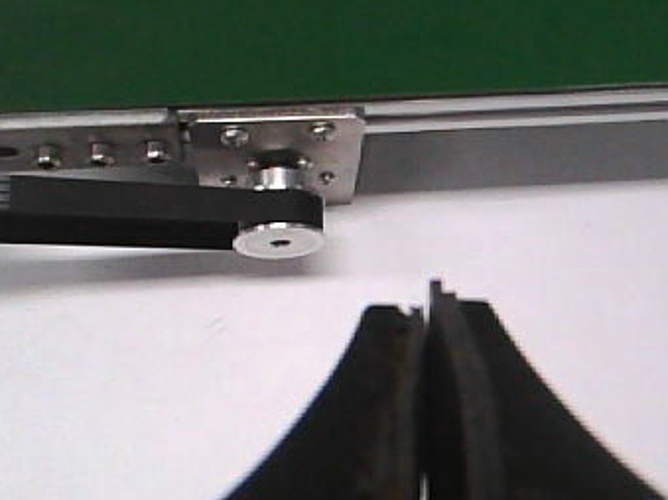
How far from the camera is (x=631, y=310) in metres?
0.326

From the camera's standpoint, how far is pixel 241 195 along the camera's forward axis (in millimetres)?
286

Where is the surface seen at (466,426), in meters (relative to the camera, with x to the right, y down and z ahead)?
(0.012, 0.016, 0.092)

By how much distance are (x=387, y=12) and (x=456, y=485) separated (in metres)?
0.208

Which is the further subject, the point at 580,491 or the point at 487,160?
the point at 487,160

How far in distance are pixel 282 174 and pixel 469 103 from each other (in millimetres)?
61

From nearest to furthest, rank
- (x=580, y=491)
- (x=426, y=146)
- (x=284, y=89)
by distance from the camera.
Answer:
(x=580, y=491)
(x=284, y=89)
(x=426, y=146)

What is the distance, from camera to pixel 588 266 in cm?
33.1

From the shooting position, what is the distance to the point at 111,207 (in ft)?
0.898

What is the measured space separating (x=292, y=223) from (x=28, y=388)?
0.323 ft

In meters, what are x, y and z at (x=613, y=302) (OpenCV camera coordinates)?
(0.095, 0.018, 0.327)

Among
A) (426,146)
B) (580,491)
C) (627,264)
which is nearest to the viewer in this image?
(580,491)

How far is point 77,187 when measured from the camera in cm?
27.1

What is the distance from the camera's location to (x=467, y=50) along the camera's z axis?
278 millimetres

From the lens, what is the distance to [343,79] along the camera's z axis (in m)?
0.274

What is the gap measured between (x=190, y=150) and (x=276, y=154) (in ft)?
0.084

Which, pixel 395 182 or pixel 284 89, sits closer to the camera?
pixel 284 89

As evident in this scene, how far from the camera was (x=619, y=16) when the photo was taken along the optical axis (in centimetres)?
28.3

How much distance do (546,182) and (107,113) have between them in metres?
0.157

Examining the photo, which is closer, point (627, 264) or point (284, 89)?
point (284, 89)

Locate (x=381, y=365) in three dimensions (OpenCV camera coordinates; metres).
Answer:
(0.005, 0.012, 0.107)

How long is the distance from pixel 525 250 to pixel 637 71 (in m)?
0.080

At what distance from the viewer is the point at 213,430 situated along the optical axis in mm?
311
